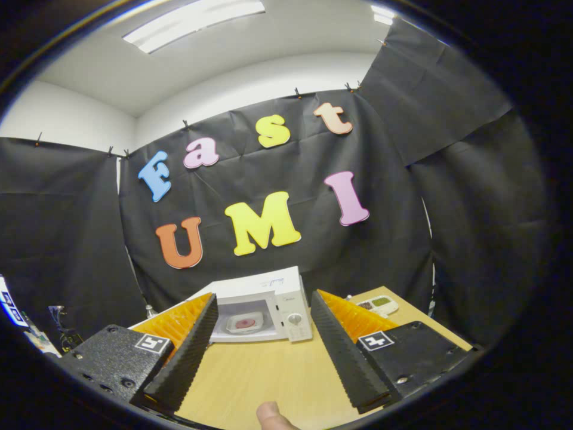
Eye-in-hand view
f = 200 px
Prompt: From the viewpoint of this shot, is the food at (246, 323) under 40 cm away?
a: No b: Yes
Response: a

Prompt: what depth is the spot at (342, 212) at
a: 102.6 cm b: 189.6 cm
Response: a

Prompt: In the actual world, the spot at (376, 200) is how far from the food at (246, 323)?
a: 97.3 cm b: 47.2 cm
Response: a

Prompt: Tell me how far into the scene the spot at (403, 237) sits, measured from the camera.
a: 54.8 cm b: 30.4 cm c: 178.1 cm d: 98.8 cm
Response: d

